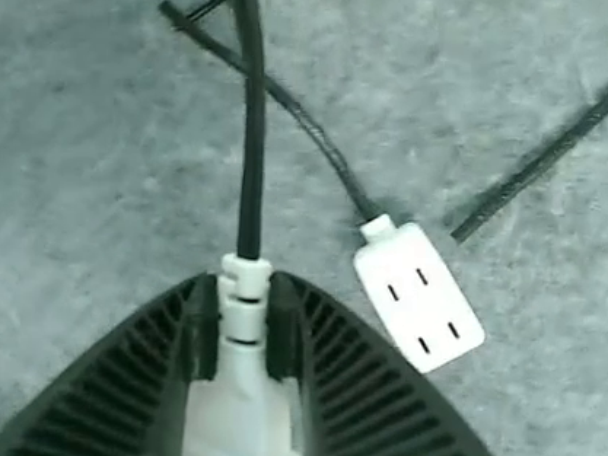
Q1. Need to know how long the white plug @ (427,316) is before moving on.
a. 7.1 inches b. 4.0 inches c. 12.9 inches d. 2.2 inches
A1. d. 2.2 inches

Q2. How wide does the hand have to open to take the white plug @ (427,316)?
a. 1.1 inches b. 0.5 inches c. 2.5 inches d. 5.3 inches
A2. a. 1.1 inches

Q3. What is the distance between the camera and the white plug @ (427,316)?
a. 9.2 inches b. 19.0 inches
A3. a. 9.2 inches

